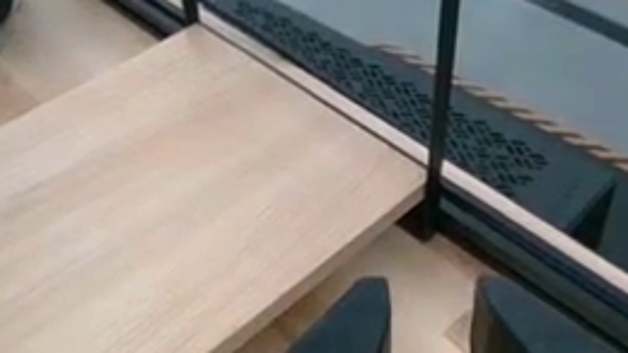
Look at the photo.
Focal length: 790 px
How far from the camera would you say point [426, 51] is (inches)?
78.6 inches
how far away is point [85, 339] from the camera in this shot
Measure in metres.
0.336 metres
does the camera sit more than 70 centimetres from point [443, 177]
no
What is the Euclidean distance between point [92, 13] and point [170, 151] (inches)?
9.0 inches
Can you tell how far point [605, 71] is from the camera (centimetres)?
189.9 centimetres
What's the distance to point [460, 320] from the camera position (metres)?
0.381 metres
